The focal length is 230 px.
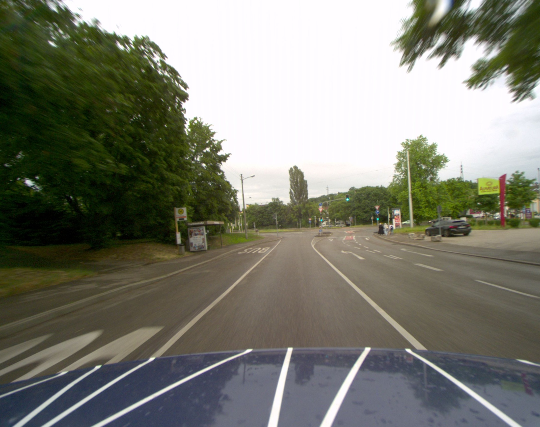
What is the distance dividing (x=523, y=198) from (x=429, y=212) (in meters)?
13.3

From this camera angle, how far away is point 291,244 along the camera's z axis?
2547 cm

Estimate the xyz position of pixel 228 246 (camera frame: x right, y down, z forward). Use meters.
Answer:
(-4.42, 3.71, 25.69)

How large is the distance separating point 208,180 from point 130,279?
57.0 ft

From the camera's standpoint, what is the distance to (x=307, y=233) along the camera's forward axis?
147ft

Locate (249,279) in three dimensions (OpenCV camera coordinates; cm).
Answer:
(-70, 238, 816)

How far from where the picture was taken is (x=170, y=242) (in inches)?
785

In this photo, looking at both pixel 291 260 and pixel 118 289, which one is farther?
pixel 291 260

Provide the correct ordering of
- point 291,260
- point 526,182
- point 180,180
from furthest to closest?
1. point 526,182
2. point 180,180
3. point 291,260

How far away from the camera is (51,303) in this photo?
6.08 metres

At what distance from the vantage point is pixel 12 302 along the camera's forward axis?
21.7 feet

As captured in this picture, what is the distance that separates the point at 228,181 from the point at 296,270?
20570 mm

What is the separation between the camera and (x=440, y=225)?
16.0m

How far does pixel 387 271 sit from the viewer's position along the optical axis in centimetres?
783

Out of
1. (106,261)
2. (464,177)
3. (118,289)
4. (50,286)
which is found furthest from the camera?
(464,177)

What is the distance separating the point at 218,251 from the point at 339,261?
11991 millimetres

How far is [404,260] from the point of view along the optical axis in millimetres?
9699

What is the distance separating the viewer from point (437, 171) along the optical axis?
40273 millimetres

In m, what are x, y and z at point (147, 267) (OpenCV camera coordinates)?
(-6.57, 2.97, 12.92)

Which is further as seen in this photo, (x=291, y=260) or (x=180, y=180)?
(x=180, y=180)

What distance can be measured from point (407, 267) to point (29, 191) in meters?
33.2

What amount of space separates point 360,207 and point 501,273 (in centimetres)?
7419

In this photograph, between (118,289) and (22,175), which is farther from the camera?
(22,175)
